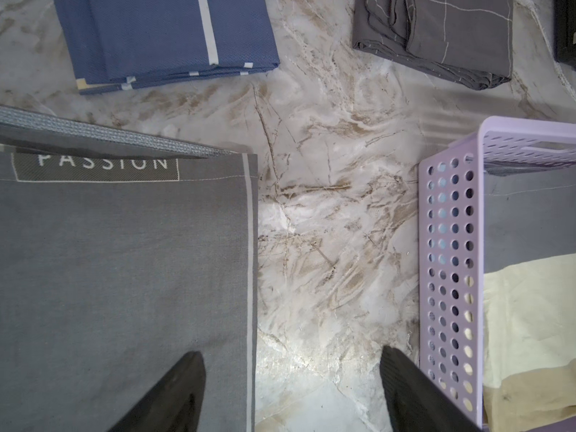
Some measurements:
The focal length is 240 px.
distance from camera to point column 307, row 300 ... 24.8 centimeters
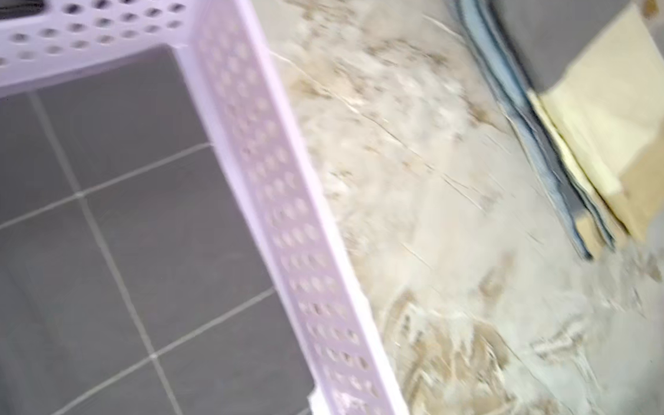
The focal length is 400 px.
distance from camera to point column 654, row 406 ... 45.5 centimeters
